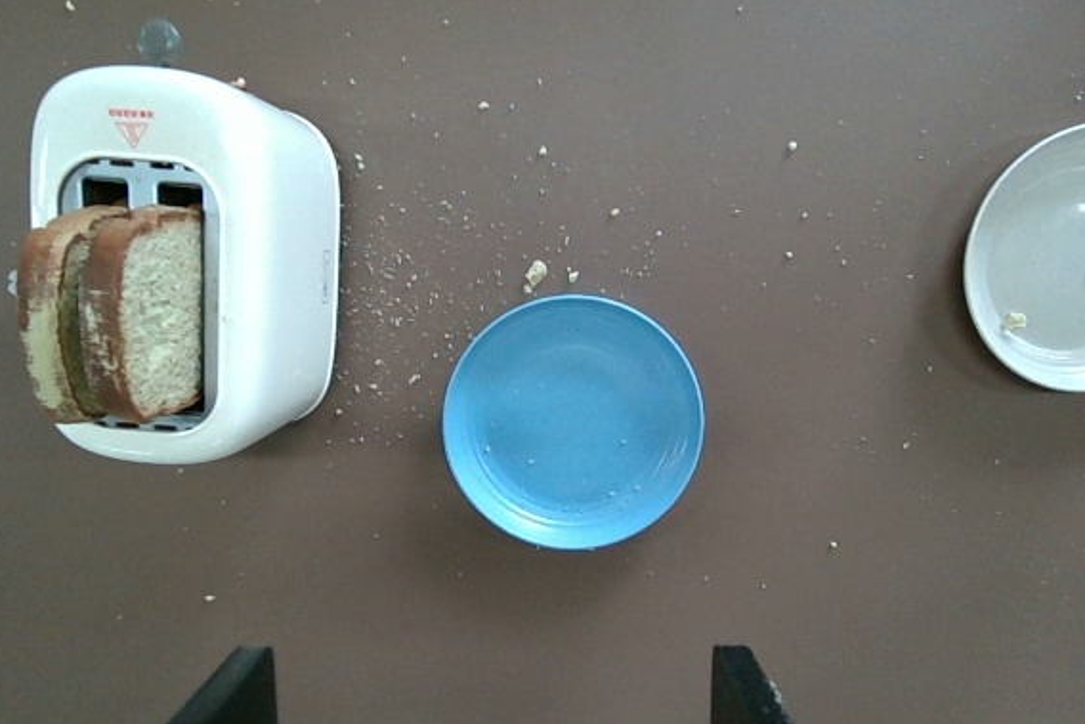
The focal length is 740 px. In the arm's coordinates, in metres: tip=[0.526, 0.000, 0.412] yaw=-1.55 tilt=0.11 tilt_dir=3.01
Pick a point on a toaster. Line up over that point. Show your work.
Toaster: at (136, 136)
Where the gripper would land: (539, 358)
Gap right in the image ≈ -0.209 m
Gap up in the image ≈ 0.150 m
Image right, in the arm's axes = (cos(yaw), sin(yaw)) = (cos(-1.55), sin(-1.55)) = (0.021, -1.000)
Image up, in the arm's axes = (-sin(yaw), cos(yaw)) = (1.000, 0.021)
Move = gap right × image right + gap up × image up = -0.209 × (0.021, -1.000) + 0.150 × (1.000, 0.021) = (0.146, 0.212) m
Goal = tip + move = (0.526, 0.000) + (0.146, 0.212) = (0.672, 0.212) m
Length of the move = √(0.146² + 0.212²) = 0.257 m
Lined up before moving (within 0.02 m)? 0.257 ≥ 0.02, so no
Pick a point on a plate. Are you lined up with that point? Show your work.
Plate: at (572, 407)
Where the gripper would land: (539, 358)
Gap right in the image ≈ 0.024 m
Gap up in the image ≈ -0.039 m
Image right, in the arm's axes = (cos(yaw), sin(yaw)) = (cos(-1.55), sin(-1.55)) = (0.021, -1.000)
Image up, in the arm's axes = (-sin(yaw), cos(yaw)) = (1.000, 0.021)
Move = gap right × image right + gap up × image up = 0.024 × (0.021, -1.000) + (-0.039) × (1.000, 0.021) = (-0.038, -0.025) m
Goal = tip + move = (0.526, 0.000) + (-0.038, -0.025) = (0.488, -0.025) m
Length of the move = √((-0.038)² + (-0.025)²) = 0.045 m
Lined up (within 0.02 m)? 0.045 ≥ 0.02, so no
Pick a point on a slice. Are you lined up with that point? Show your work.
Slice: at (140, 297)
Where the gripper would land: (539, 358)
Gap right in the image ≈ -0.188 m
Gap up in the image ≈ 0.068 m
Image right, in the arm's axes = (cos(yaw), sin(yaw)) = (cos(-1.55), sin(-1.55)) = (0.021, -1.000)
Image up, in the arm's axes = (-sin(yaw), cos(yaw)) = (1.000, 0.021)
Move = gap right × image right + gap up × image up = -0.188 × (0.021, -1.000) + 0.068 × (1.000, 0.021) = (0.064, 0.189) m
Goal = tip + move = (0.526, 0.000) + (0.064, 0.189) = (0.590, 0.189) m
Length of the move = √(0.064² + 0.189²) = 0.200 m
Lined up (within 0.02 m)? 0.200 ≥ 0.02, so no
